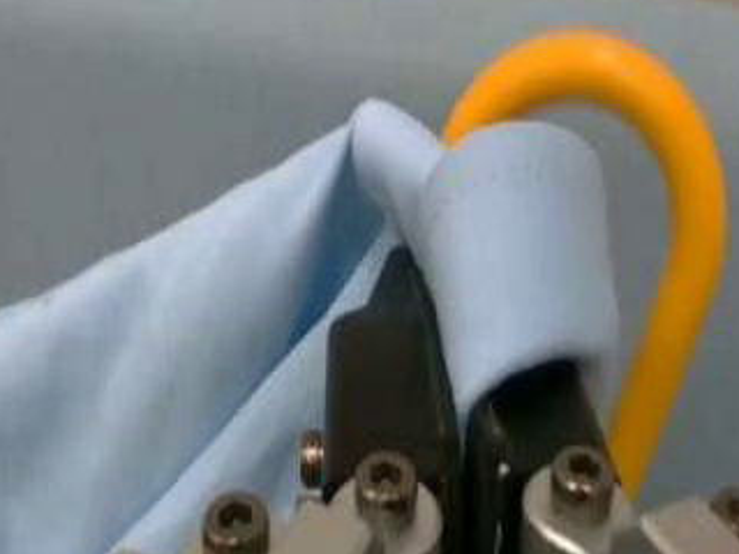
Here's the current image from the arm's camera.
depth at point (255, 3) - 467 mm
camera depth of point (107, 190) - 490 mm
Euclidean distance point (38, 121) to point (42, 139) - 9 mm
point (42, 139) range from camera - 471 mm
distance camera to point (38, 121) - 466 mm
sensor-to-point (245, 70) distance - 470 mm
